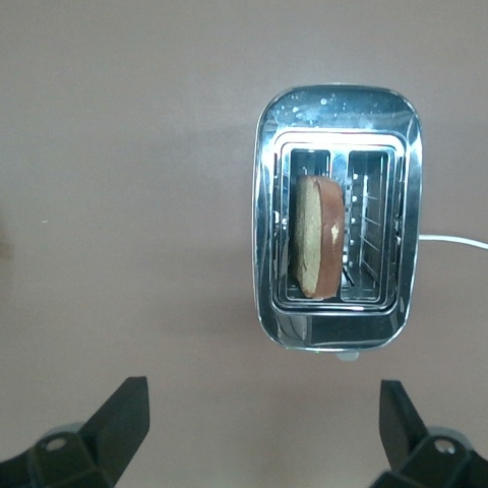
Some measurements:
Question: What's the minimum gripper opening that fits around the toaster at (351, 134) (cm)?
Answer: I'd put it at 15.2 cm.

